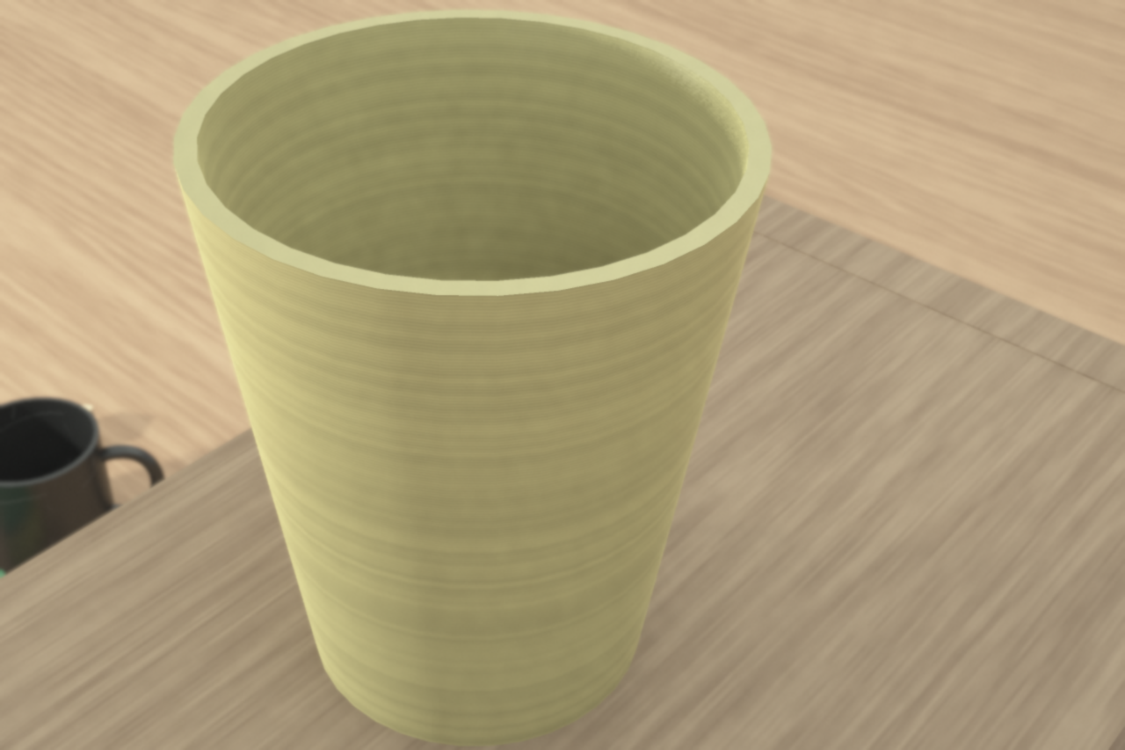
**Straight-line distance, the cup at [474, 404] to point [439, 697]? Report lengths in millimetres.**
approximately 64 mm

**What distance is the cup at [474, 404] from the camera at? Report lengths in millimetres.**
approximately 179 mm

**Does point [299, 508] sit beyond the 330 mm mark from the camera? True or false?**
false

